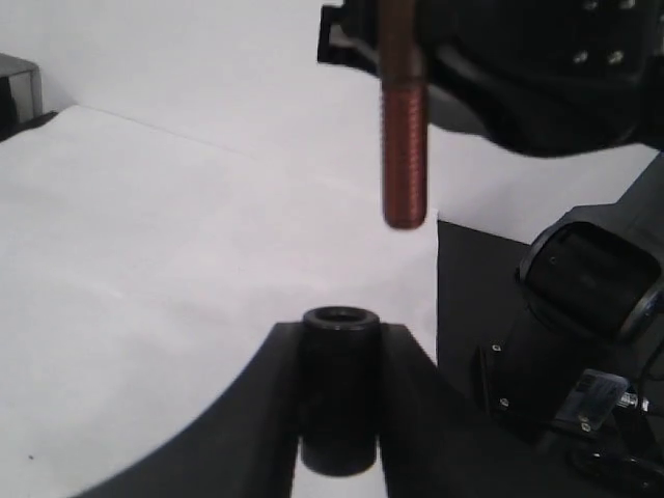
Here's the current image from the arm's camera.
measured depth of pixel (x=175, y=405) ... 38.8 cm.
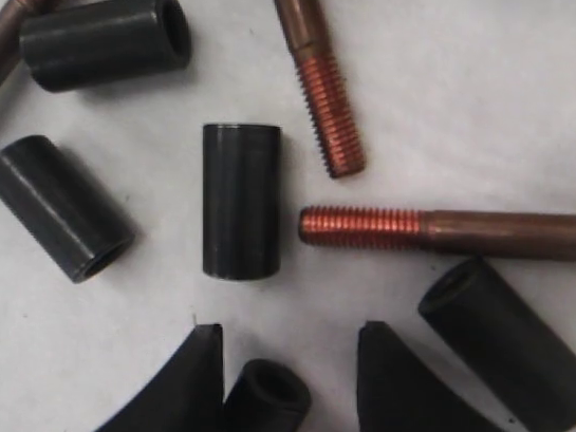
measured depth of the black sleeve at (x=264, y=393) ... 11.1 cm.
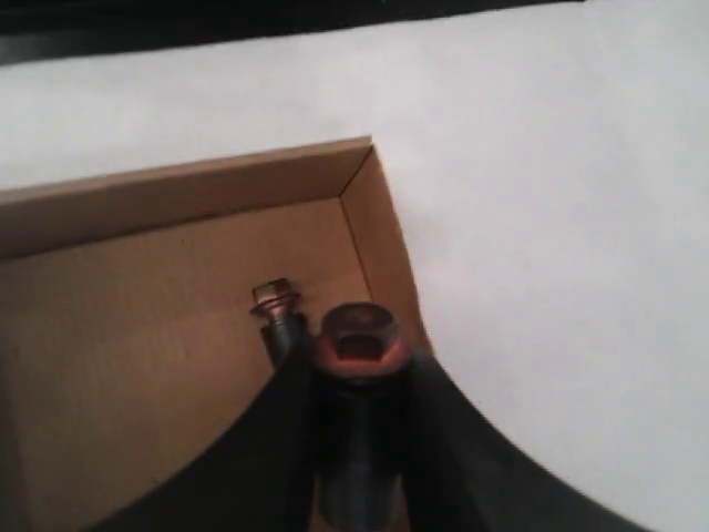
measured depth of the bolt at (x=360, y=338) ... 10.1 cm.
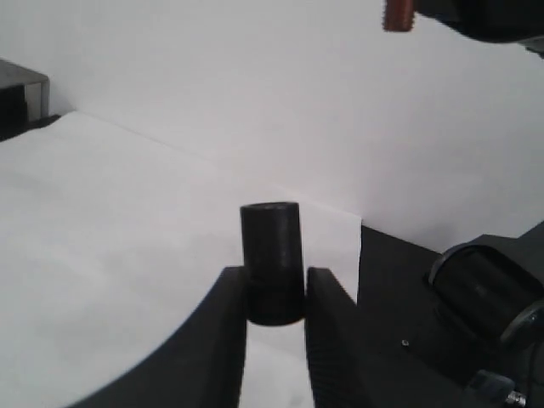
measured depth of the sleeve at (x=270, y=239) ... 11.5 cm.
